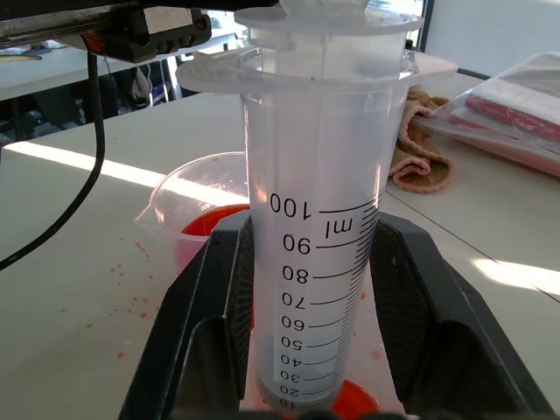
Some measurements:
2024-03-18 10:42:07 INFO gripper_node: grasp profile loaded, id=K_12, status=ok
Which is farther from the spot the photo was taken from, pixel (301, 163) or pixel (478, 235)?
I think pixel (478, 235).
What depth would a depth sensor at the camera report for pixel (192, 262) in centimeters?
7.1 cm.
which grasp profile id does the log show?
K_12
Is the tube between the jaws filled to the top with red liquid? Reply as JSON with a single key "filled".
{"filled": false}
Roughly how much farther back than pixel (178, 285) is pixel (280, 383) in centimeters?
Around 3.7 cm deeper.
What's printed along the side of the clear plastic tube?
black graduation lines and numbers
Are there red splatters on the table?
yes, several small spots
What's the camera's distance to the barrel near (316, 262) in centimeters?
It's roughly 8.2 cm from the lens.
